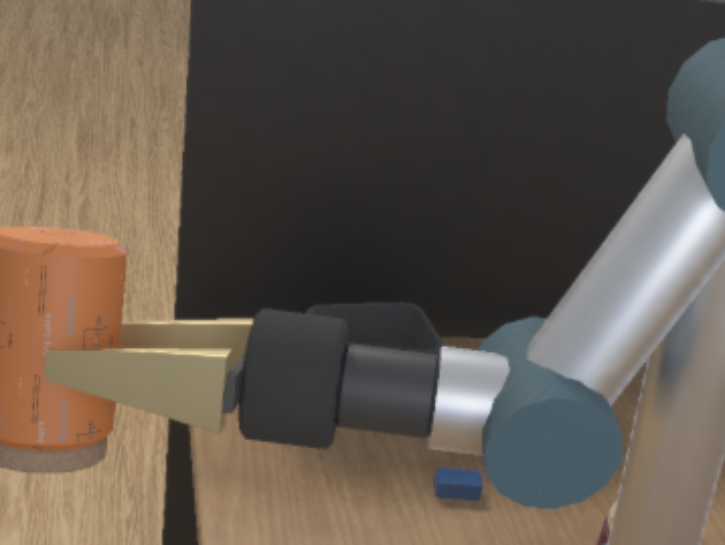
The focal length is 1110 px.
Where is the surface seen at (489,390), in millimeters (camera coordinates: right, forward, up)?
(78, 674, -72)

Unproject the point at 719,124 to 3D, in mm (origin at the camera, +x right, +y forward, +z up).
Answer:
(196, 601, 81)

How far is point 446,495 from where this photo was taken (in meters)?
1.172

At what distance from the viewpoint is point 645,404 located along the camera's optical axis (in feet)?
2.417

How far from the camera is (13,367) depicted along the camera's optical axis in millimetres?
678

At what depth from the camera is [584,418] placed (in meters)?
0.649

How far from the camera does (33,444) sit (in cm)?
68.4

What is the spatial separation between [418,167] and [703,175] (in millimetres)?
785

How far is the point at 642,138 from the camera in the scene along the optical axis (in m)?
1.423

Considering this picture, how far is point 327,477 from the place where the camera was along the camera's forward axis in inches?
46.50

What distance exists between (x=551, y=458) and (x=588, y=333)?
0.080m

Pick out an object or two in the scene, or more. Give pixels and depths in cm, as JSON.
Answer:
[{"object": "block", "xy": [458, 485], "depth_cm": 116.5}, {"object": "jar", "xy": [37, 319], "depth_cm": 67.2}]

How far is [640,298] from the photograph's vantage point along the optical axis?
646mm
